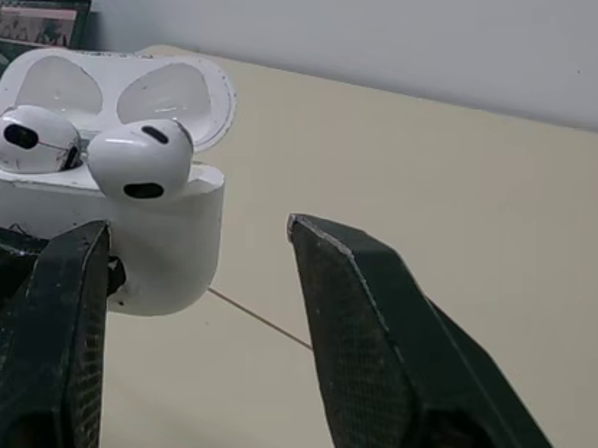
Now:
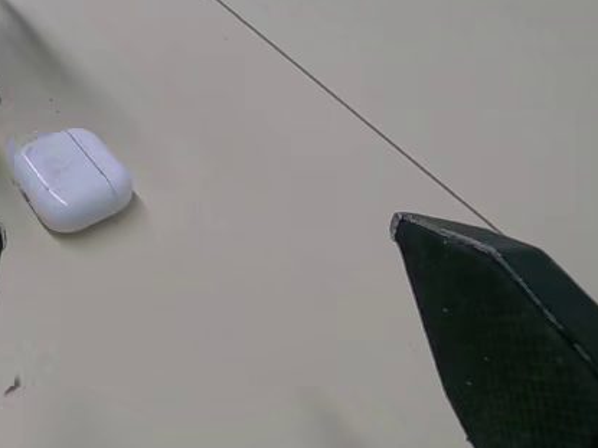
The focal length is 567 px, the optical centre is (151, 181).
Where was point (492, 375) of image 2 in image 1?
on the gripper
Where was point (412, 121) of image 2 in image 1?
hidden
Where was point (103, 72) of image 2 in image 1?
hidden
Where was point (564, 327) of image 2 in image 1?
on the gripper
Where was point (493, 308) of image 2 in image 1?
on the gripper
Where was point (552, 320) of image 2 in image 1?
on the gripper
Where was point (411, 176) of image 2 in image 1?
hidden
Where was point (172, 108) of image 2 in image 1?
[176, 433]
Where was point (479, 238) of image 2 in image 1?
on the gripper
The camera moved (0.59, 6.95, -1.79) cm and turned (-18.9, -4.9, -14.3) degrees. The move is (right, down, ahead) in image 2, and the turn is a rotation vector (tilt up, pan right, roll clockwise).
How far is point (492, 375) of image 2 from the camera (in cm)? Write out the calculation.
Match in image 1: it moves with the camera, so can't triangulate
Estimated depth ≈ 7.4 cm
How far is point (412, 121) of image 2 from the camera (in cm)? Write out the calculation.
Match in image 1: hidden, so can't triangulate
Estimated depth ≈ 31.2 cm
